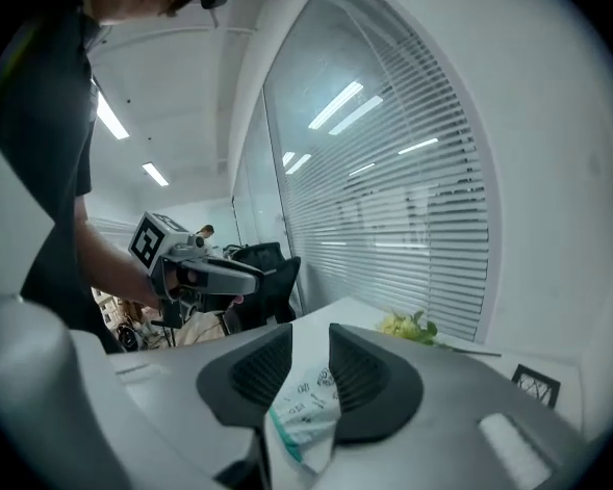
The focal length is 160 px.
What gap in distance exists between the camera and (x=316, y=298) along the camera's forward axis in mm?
1039

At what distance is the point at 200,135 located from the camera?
8.670 ft

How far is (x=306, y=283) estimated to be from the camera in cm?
112.6

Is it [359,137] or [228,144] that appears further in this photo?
[228,144]

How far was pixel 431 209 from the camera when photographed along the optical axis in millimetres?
349

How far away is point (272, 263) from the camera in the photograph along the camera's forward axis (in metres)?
0.87

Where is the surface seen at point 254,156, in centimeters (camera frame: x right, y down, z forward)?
(-59.2, -100.2, 161.2)

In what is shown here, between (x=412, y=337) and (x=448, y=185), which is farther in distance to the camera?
(x=448, y=185)

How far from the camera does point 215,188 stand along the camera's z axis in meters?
4.36

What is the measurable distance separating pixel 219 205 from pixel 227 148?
68.49 inches

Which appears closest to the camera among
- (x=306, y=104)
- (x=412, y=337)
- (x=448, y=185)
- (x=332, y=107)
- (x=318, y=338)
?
(x=412, y=337)

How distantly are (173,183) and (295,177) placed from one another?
5.11 meters

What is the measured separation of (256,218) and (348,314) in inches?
72.01

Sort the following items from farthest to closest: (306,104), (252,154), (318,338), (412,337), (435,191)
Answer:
(252,154) > (306,104) > (318,338) > (435,191) > (412,337)

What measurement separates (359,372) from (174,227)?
0.28 m

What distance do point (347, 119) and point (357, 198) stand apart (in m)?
0.32

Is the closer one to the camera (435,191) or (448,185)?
(448,185)

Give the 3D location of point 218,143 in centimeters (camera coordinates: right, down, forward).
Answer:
(-210.4, -241.6, 309.3)

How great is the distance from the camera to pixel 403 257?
0.45m

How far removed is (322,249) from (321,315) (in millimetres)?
372

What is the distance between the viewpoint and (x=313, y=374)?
12.40 inches

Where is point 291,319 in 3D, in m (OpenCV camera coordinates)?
(-0.114, 0.581, 1.155)

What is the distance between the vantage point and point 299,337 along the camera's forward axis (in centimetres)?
47.2
